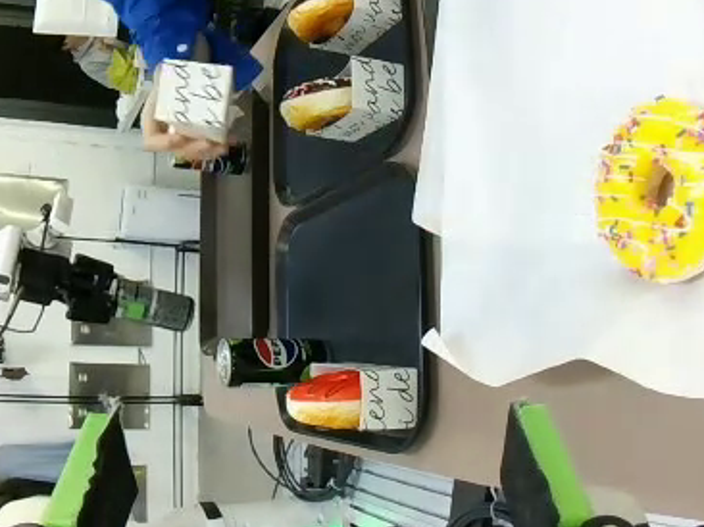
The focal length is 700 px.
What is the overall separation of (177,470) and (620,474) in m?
4.010

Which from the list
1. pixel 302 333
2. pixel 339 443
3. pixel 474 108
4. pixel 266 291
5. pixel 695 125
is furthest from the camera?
pixel 266 291

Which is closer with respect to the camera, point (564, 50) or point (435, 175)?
point (564, 50)

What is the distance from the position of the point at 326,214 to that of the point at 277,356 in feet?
0.554

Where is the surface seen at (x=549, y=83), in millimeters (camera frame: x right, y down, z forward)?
(132, -117, 438)

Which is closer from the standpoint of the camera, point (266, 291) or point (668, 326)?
point (668, 326)

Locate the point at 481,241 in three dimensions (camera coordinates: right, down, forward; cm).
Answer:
(9.3, -1.5, 49.1)

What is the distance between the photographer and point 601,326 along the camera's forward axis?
38.5cm

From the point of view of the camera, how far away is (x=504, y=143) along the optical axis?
0.452 metres

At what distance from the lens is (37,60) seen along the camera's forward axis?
4130 mm

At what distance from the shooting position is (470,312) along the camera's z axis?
1.609ft

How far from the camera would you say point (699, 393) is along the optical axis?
0.312 meters

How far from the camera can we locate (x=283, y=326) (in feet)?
2.861

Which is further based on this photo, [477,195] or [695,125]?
[477,195]

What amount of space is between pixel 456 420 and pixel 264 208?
0.498 m

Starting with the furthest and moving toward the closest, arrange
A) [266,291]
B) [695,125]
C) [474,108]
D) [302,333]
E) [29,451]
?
[29,451] → [266,291] → [302,333] → [474,108] → [695,125]

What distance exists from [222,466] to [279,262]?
3.140 m

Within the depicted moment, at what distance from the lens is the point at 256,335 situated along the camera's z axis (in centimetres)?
94.1

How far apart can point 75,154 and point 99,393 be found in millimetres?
1525

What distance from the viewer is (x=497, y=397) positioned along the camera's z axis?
1.670ft

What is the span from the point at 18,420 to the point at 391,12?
386.7 centimetres

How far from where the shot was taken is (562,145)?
42.3cm

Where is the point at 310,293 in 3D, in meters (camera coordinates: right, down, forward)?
(-0.048, 0.035, 0.807)
